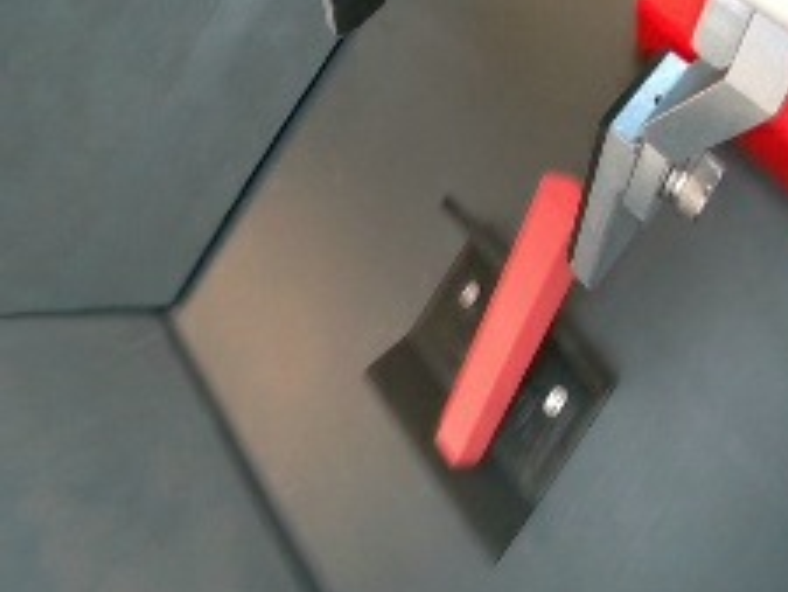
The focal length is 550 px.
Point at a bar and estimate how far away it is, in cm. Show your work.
Position in the image: (513, 331)
Edge pixels: (483, 309), (545, 335)
Size in pixels = √((545 − 483)² + (335 − 309)²) = 67 px
True size ≈ 3.3 cm
Distance = focal length × true size ÷ size in pixels = 550 × 3.3 ÷ 67 = 27.1 cm
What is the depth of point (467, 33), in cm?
41.0
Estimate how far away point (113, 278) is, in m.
0.444
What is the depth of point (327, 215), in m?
0.428
